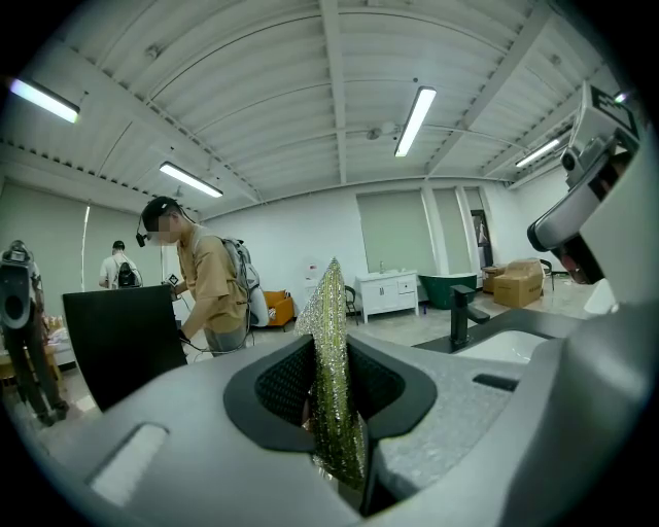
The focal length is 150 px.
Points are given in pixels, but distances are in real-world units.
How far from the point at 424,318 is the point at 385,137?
298.2cm

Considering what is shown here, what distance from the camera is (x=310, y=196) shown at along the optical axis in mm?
3276

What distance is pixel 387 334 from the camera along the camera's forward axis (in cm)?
202.1

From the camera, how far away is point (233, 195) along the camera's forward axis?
307.1 cm

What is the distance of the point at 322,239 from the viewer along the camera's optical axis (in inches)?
125.69

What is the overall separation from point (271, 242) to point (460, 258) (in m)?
4.382

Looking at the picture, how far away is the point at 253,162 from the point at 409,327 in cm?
363.5

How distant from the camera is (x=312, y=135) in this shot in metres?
1.845

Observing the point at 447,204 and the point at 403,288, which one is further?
the point at 447,204

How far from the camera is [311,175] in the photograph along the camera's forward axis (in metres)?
2.943

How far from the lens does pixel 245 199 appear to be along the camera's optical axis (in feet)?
10.874

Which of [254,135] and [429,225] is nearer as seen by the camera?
[254,135]

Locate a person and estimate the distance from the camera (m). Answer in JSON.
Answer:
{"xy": [201, 289], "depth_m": 0.678}

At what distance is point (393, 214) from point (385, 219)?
0.768 feet

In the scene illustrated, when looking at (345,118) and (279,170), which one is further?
(279,170)

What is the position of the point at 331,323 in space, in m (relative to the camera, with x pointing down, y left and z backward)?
(0.039, -0.003, -0.093)

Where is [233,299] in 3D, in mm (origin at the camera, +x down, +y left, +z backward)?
(233, 571, -856)

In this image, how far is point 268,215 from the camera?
3.343 meters
